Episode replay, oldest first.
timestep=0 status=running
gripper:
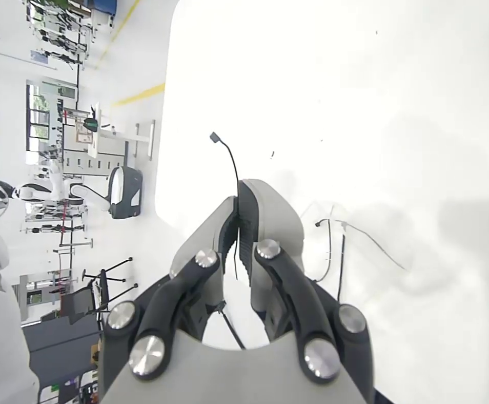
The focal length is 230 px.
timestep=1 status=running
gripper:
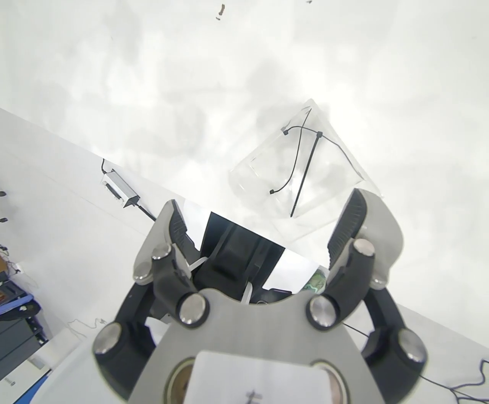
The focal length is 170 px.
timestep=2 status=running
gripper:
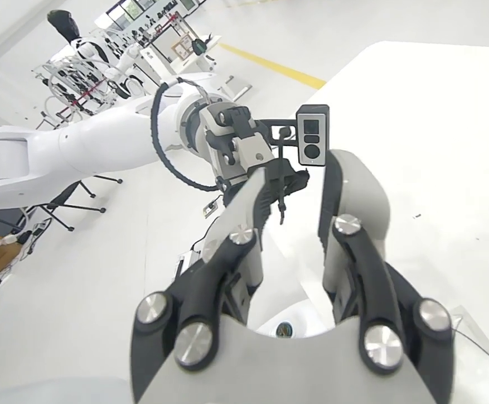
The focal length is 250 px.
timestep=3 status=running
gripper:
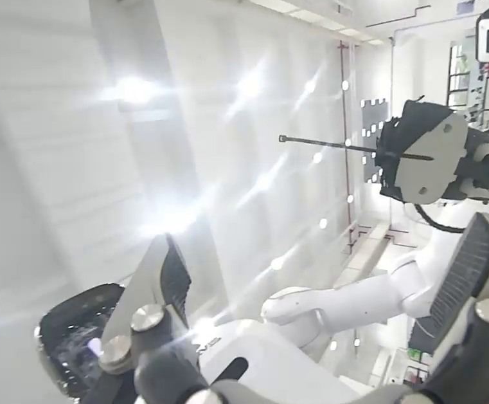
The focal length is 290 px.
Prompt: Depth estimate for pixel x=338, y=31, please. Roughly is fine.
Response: Approx. 690 cm

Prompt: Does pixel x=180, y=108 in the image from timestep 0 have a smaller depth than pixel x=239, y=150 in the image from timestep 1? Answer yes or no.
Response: No

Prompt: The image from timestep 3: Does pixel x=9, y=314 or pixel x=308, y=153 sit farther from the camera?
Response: Pixel x=308, y=153

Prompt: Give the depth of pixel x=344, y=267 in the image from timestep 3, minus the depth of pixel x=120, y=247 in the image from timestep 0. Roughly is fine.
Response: 390 cm

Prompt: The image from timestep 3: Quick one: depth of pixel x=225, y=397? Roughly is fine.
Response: Approx. 6 cm

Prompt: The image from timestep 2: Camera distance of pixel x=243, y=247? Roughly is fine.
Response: Approx. 9 cm

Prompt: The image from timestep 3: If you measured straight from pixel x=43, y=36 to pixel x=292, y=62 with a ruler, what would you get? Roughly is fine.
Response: Approx. 422 cm

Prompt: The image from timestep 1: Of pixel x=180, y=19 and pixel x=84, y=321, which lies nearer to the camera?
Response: Pixel x=180, y=19

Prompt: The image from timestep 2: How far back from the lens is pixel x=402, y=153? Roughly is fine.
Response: Approx. 41 cm

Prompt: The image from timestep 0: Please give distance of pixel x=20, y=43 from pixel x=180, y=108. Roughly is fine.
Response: Approx. 683 cm

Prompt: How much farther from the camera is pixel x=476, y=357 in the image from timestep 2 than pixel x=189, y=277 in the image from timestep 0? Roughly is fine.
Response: 17 cm

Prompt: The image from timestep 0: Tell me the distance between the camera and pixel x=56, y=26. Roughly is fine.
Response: Approx. 445 cm

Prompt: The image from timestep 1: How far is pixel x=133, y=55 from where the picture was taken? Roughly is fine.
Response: Approx. 20 cm

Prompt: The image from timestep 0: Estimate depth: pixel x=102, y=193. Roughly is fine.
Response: Approx. 336 cm

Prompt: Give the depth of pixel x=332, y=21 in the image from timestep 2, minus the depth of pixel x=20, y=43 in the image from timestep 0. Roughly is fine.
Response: -219 cm

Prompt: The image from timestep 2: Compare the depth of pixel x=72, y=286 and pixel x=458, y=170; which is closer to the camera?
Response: Pixel x=458, y=170

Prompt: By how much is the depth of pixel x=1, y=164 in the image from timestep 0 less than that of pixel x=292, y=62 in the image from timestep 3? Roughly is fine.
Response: 164 cm

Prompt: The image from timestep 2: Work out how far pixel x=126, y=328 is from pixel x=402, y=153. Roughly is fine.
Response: Approx. 190 cm

